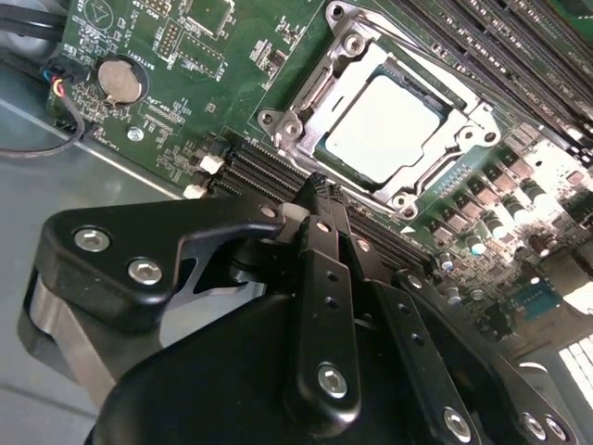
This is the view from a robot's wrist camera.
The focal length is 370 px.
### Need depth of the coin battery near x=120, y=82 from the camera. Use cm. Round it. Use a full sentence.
From the lens, the coin battery near x=120, y=82 is about 17 centimeters away.

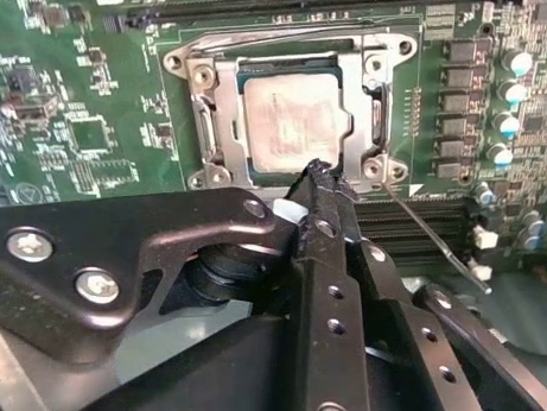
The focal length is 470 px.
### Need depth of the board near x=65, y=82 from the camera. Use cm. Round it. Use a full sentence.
From the lens, the board near x=65, y=82 is about 20 centimeters away.

